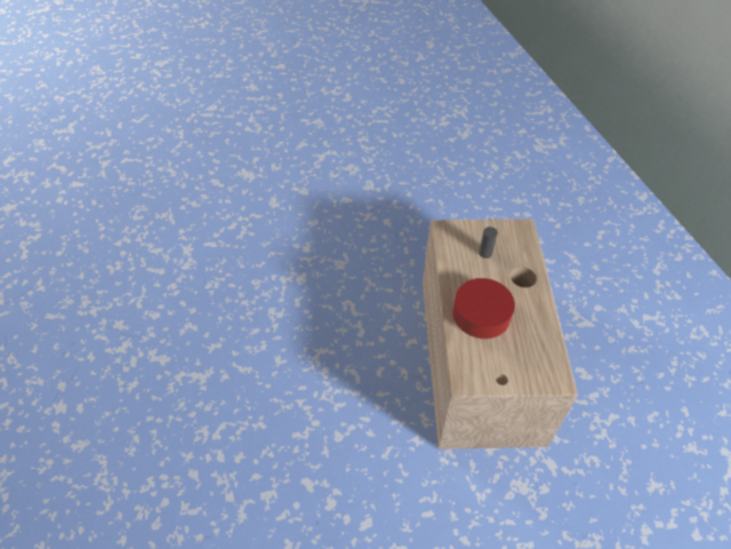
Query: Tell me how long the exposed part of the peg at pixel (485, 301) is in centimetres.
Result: 1
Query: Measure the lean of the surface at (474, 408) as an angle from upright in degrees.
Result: 0
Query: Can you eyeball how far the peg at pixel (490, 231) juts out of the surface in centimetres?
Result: 2
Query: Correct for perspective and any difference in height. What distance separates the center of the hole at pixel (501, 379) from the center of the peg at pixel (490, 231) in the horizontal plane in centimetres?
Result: 8
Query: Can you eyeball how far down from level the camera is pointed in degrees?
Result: 52
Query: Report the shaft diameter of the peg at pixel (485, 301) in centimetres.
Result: 3
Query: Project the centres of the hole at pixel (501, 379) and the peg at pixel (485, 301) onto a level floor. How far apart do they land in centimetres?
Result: 4
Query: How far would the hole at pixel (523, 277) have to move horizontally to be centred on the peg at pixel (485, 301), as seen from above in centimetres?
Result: 4
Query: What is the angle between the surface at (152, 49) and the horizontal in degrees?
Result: 0
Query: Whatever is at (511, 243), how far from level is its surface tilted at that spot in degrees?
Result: 0
